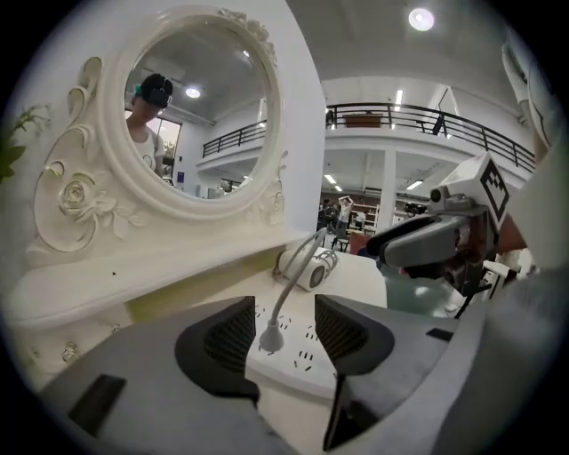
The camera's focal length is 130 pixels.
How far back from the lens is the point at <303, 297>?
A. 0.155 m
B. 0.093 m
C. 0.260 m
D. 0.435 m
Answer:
C
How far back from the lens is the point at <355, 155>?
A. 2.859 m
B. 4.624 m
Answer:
A
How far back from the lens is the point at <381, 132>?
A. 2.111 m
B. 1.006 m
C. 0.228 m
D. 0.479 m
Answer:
A
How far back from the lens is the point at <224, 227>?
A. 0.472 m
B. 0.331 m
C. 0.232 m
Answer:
B
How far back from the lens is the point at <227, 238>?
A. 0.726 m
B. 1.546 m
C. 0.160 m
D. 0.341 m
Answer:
D
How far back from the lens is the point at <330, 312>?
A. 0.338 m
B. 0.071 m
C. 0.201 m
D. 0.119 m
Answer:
B
